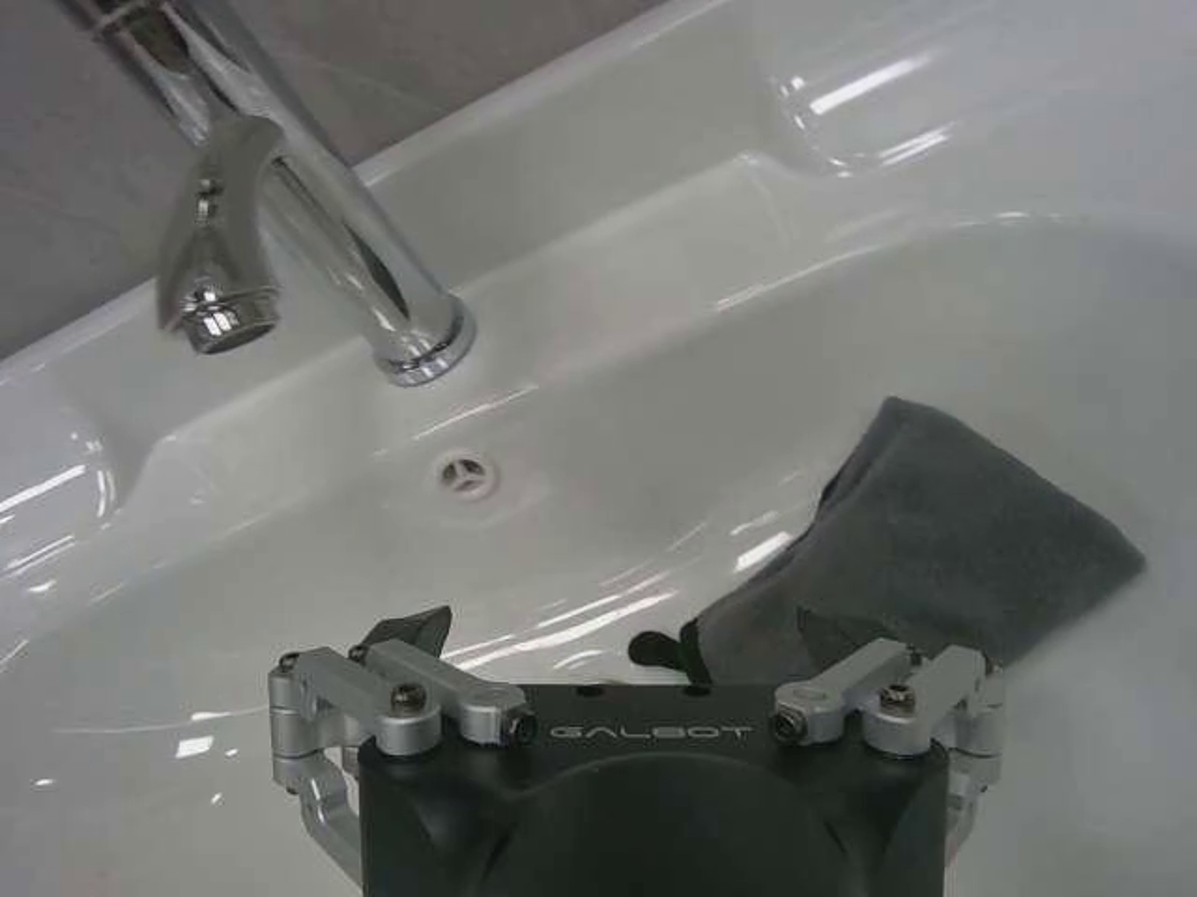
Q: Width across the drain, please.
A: About 1.1in.
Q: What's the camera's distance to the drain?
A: About 12.9in.
